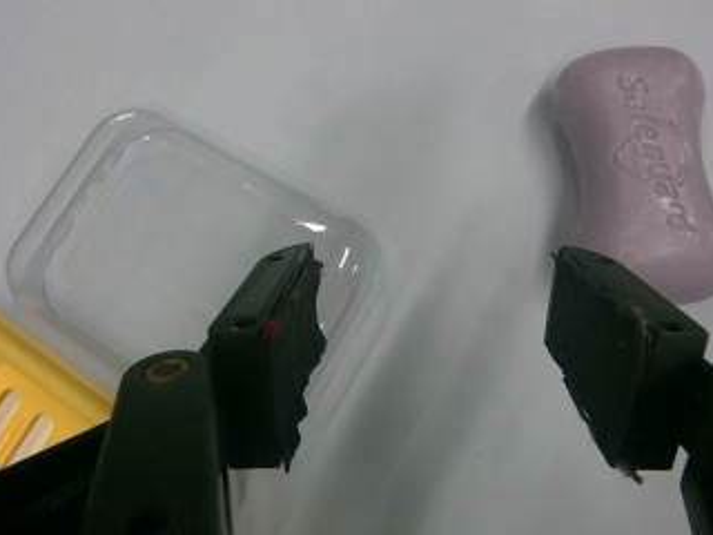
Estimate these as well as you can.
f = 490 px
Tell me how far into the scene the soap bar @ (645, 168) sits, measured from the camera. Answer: ~14.9 centimeters
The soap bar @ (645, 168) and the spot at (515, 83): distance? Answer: ~6.9 centimeters
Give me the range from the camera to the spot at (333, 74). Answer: ~21.0 centimeters
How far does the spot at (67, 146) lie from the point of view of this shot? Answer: ~22.5 centimeters
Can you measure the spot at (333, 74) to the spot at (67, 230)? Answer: ~13.2 centimeters
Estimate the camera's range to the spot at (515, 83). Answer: ~19.5 centimeters
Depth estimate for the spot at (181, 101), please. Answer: ~22.0 centimeters
